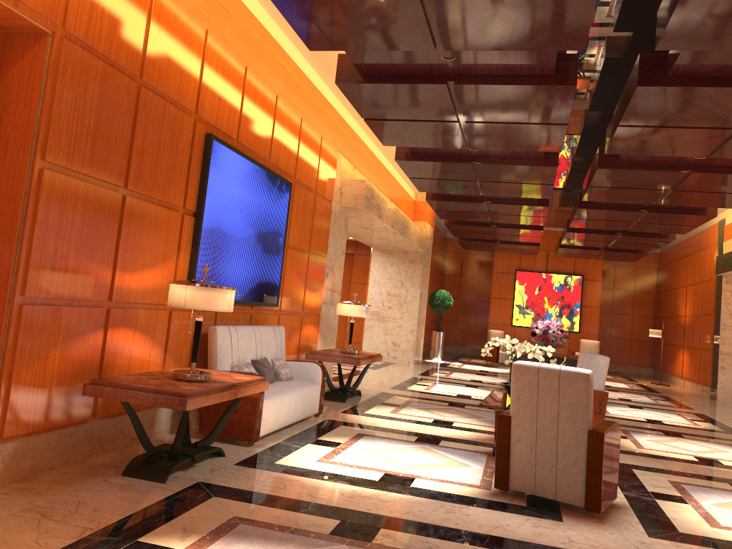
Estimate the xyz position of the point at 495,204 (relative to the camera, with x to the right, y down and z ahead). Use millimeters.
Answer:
(2298, -790, 11280)

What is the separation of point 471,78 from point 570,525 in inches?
144

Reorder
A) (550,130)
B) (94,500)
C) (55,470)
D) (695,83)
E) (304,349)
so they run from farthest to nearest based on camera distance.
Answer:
(304,349), (550,130), (695,83), (55,470), (94,500)

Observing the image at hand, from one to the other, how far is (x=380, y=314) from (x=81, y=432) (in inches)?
455

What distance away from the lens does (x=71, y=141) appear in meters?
3.91

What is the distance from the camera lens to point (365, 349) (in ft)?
51.2

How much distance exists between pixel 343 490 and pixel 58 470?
183cm

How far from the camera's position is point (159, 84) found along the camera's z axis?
4755 millimetres

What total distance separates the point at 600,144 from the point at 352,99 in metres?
5.34

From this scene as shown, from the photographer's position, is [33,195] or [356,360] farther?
[356,360]

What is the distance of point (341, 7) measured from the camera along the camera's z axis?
14.5 ft

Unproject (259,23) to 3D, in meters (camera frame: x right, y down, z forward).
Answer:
(-1.08, -2.28, 6.40)

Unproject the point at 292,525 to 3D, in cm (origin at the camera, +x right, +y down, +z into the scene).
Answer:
(-40, 151, 347)

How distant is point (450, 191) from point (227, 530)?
7908mm

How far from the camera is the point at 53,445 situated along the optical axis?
4.02 m

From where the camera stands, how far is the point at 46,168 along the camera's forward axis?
375 cm

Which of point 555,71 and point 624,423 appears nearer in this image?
point 555,71

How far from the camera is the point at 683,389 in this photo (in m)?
15.9

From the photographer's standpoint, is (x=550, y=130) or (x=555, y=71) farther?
(x=550, y=130)

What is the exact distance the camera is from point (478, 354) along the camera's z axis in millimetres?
21708

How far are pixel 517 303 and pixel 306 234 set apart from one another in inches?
496

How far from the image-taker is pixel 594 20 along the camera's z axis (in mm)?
6047

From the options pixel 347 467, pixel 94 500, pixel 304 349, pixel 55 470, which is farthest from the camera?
pixel 304 349
